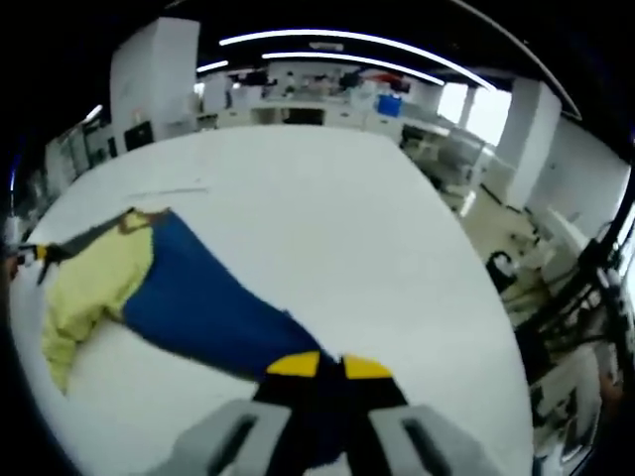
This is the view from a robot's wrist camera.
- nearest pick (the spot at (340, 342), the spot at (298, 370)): The spot at (298, 370).
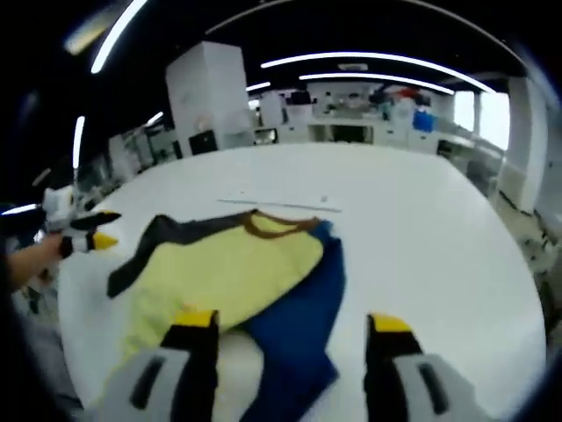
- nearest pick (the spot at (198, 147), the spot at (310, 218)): The spot at (310, 218).
